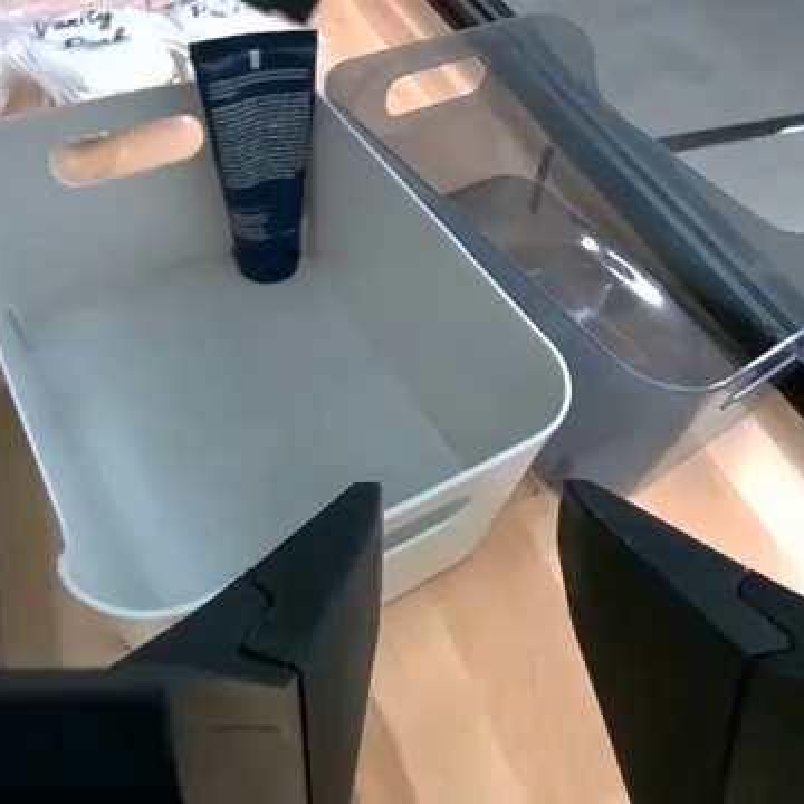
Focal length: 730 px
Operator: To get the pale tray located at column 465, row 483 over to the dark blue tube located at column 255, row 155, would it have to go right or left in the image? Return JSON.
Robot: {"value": "left"}
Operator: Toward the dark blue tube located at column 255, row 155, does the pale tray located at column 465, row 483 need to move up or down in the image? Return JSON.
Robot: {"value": "up"}
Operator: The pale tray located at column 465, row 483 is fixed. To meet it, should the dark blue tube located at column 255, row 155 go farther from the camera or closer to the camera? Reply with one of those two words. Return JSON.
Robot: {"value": "closer"}
